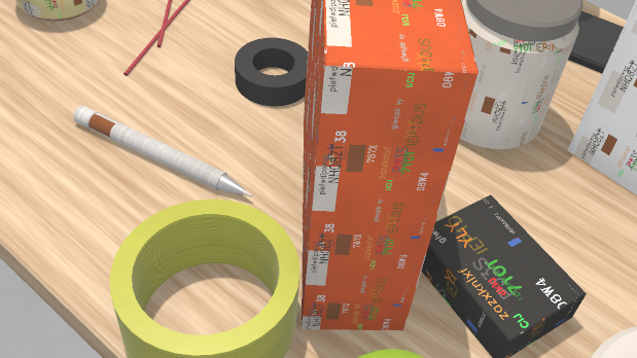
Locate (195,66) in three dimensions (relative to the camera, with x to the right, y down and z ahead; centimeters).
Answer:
(-9.6, -8.8, 56.7)

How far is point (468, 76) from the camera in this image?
0.277 metres

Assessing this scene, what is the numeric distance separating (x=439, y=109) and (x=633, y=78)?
23.3 centimetres

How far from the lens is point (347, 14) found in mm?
294

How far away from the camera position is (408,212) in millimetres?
340

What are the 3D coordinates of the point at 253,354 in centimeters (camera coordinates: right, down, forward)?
(-3.3, 8.9, 37.1)

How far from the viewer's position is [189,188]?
485mm

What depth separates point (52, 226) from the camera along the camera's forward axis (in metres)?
0.458

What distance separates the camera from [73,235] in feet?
1.492

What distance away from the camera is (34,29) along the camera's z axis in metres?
0.584

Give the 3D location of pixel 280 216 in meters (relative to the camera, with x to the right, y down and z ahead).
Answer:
(-0.025, 0.024, 0.474)

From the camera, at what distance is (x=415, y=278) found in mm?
382

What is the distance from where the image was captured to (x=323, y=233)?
13.82 inches
